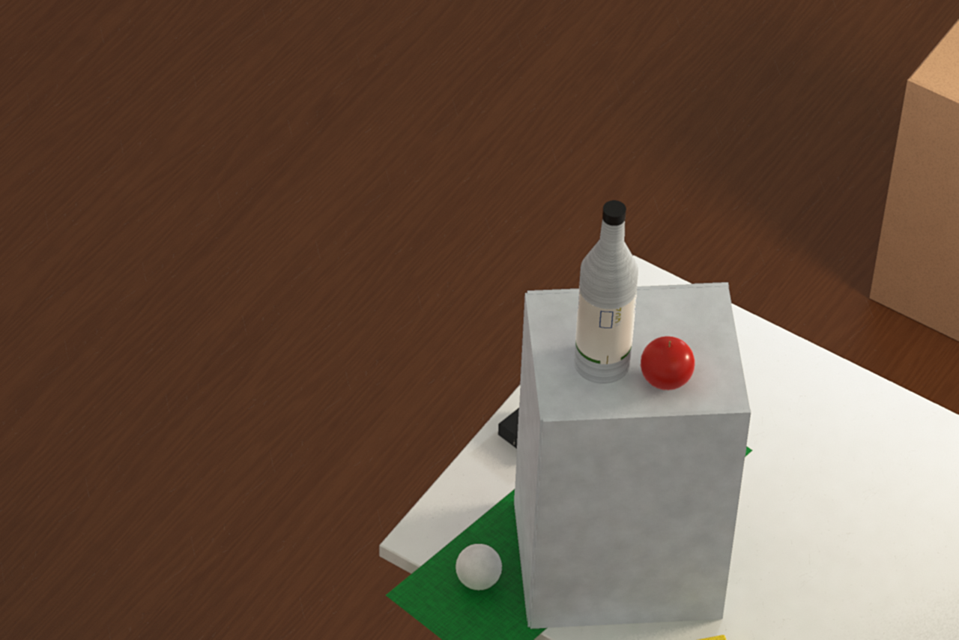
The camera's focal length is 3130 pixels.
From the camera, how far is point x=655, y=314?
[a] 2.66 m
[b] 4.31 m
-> b
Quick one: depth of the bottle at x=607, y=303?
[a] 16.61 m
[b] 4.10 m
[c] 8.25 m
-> b
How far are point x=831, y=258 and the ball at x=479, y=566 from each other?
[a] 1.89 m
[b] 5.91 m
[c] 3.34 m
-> a
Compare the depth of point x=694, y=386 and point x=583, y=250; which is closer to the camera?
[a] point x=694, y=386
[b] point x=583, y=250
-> a
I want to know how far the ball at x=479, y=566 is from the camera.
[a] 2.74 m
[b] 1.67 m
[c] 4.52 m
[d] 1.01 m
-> c
